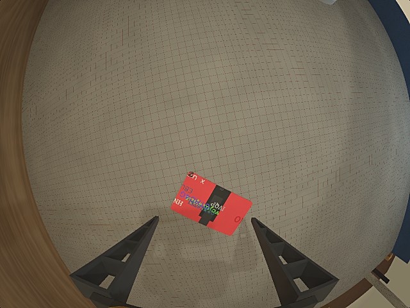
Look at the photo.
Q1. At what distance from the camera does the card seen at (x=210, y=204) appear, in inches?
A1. about 7 in

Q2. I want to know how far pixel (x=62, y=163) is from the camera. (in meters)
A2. about 0.18 m

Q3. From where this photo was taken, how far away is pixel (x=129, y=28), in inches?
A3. about 6 in

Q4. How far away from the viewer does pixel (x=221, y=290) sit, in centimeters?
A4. about 20 cm

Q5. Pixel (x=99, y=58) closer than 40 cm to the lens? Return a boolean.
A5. true

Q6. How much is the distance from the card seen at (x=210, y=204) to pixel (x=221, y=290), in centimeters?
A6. about 17 cm

